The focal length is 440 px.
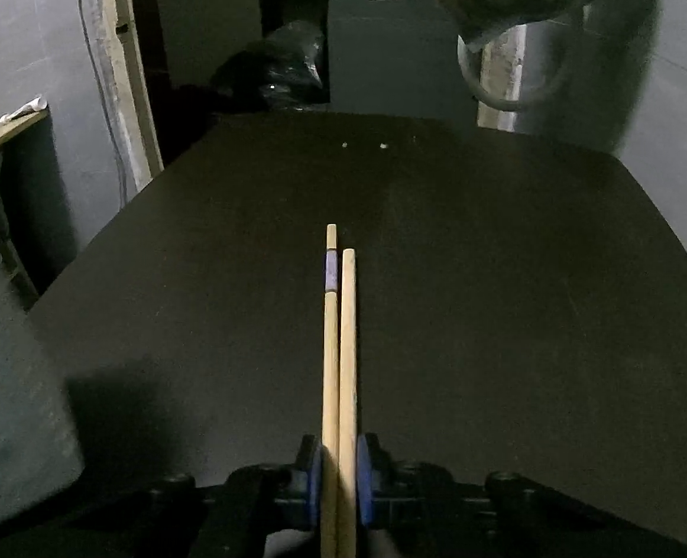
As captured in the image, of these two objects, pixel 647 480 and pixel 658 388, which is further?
pixel 658 388

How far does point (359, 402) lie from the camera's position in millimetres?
190

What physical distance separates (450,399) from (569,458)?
6.3 cm

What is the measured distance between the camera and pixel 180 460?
0.167m

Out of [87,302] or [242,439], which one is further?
[87,302]

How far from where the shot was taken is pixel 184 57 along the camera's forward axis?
164.4 cm

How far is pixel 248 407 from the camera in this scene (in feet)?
0.621

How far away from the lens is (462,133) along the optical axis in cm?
46.0

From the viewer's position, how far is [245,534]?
6.2cm

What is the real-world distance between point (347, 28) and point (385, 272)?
934 millimetres

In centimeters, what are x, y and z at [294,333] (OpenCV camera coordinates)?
(-2.5, 2.8, 22.6)

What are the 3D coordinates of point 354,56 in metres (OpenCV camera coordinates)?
(0.029, -0.565, 1.006)

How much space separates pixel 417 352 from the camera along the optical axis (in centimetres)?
21.4

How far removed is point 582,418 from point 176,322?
0.219m

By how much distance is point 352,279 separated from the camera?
0.250m

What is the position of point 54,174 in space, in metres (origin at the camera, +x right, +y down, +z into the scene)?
(-0.715, -0.291, 0.907)

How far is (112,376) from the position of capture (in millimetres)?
204

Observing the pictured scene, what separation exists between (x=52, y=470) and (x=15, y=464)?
0.018m

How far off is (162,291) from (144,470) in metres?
0.123

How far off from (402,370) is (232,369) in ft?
0.273

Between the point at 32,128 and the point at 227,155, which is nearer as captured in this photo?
the point at 227,155

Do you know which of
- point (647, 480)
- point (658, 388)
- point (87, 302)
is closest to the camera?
point (647, 480)

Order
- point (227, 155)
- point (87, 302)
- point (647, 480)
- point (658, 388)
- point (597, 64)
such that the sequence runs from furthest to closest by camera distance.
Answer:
point (597, 64), point (227, 155), point (87, 302), point (658, 388), point (647, 480)
